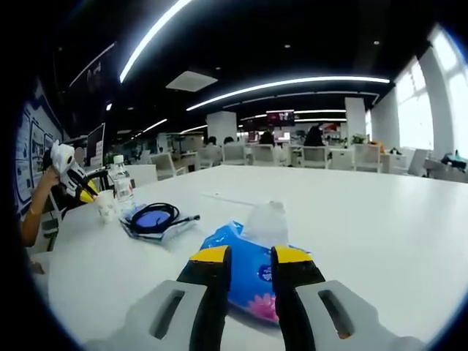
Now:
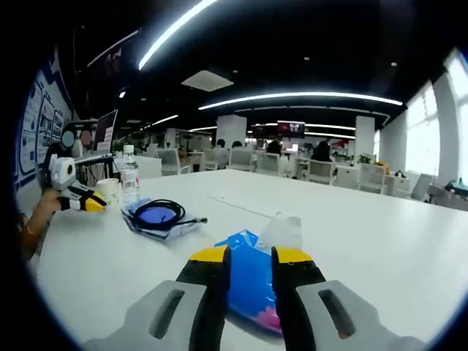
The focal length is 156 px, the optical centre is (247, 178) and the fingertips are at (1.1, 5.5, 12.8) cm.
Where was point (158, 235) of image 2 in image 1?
[154, 238]
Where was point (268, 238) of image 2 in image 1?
[253, 227]
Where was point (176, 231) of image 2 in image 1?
[171, 231]
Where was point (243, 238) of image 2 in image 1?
[229, 229]
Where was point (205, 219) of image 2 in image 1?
[198, 216]
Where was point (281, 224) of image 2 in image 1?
[264, 210]
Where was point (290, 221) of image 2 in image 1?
[272, 207]
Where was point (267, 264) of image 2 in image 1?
[258, 257]
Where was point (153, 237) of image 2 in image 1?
[150, 240]
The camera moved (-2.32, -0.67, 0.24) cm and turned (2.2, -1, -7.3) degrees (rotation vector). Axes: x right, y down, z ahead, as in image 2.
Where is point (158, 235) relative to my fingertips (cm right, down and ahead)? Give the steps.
In image 1: (154, 238)
Lens distortion: too large to triangulate
Depth by eye ≈ 25.3 cm
Right of the camera ≈ -17.5 cm
Down from the camera ≈ 11.3 cm
Offset = (right, down, depth) − fingertips = (-17.5, 11.3, 25.3) − (1.1, 5.5, 12.8) = (-18.6, 5.8, 12.5) cm
Would the fingertips close on that exact spot? no
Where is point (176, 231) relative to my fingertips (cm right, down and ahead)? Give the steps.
In image 1: (171, 231)
Lens distortion: too large to triangulate
Depth by eye ≈ 27.1 cm
Right of the camera ≈ -13.9 cm
Down from the camera ≈ 10.6 cm
Offset = (right, down, depth) − fingertips = (-13.9, 10.6, 27.1) − (1.1, 5.5, 12.8) = (-15.0, 5.1, 14.3) cm
Would the fingertips close on that exact spot? no
